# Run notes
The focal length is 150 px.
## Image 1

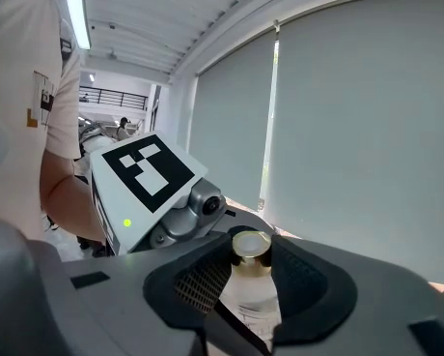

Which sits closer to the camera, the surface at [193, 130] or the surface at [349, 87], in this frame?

Between the surface at [193, 130] and the surface at [349, 87], the one more in the foreground is the surface at [349, 87].

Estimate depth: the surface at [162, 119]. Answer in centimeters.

The surface at [162, 119] appears at a camera distance of 361.8 cm.

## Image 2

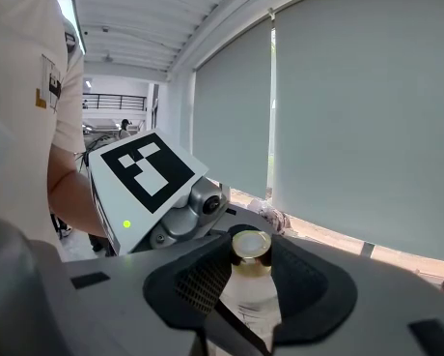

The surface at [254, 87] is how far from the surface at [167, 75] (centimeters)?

The distance of the surface at [167, 75] from the surface at [254, 87] is about 284.2 cm.

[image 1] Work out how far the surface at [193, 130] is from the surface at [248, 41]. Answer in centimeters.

Measured in 3D, the distance from the surface at [193, 130] to the surface at [248, 41] is 162.2 cm.

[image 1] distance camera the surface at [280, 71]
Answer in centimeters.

In camera coordinates, the surface at [280, 71] has a depth of 101.8 cm.

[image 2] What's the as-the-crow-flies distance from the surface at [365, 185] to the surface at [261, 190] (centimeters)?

The distance of the surface at [365, 185] from the surface at [261, 190] is about 89.1 cm.

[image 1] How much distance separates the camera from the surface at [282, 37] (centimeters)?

Along the camera's viewing axis, the surface at [282, 37] is 94.3 cm out.

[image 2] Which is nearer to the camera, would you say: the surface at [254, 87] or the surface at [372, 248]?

Comparing the surface at [254, 87] with the surface at [372, 248], the nearer to the camera is the surface at [372, 248].

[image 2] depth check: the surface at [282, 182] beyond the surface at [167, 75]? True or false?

false

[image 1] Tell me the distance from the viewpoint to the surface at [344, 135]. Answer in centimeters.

The image puts the surface at [344, 135] at a depth of 68.0 cm.

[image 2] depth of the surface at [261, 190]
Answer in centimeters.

The scene depth at the surface at [261, 190] is 137.2 cm.

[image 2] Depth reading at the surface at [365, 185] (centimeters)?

Relative to the camera, the surface at [365, 185] sits at a depth of 61.4 cm.

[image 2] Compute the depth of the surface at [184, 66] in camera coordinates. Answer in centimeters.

As far as I can tell, the surface at [184, 66] is 236.7 cm from the camera.

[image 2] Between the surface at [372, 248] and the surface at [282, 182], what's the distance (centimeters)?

From the surface at [372, 248] to the surface at [282, 182] it is 85.1 cm.

